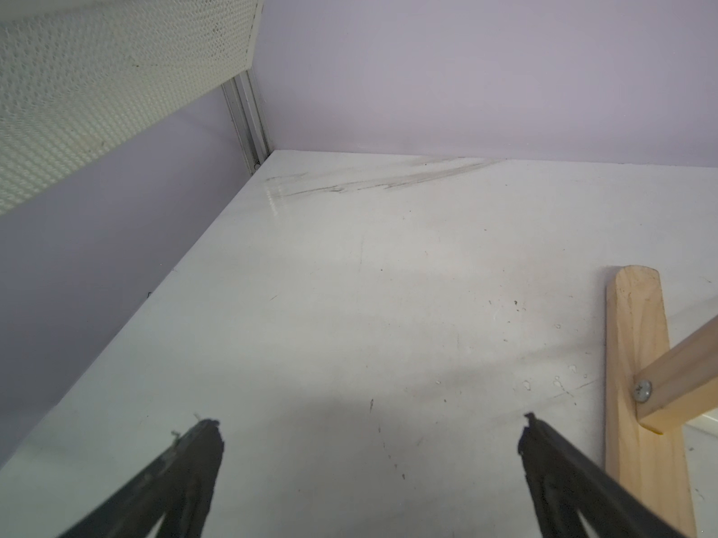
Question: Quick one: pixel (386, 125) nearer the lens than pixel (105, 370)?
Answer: no

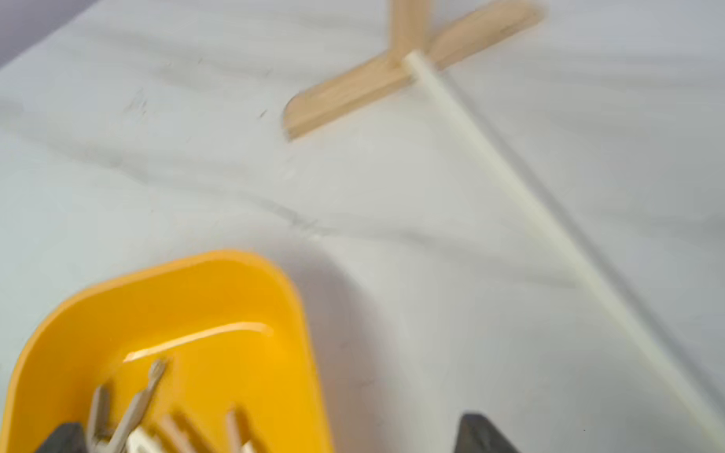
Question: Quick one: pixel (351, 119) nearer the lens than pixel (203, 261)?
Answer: no

